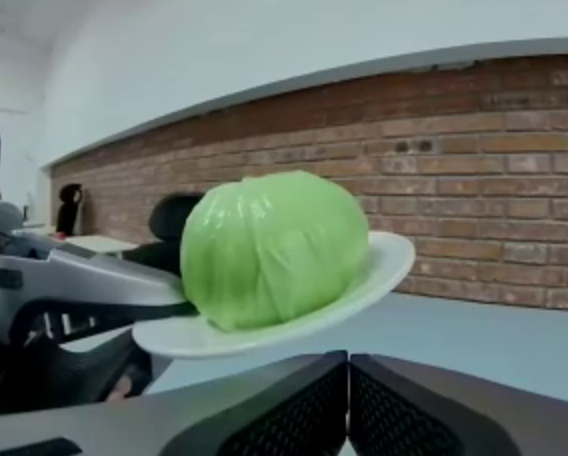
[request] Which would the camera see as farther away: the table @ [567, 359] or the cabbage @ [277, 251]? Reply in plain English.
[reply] The table is further.
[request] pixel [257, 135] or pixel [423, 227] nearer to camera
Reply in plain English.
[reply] Pixel [423, 227], I think.
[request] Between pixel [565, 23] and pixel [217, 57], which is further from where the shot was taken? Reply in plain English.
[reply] Pixel [217, 57] is the more distant one.
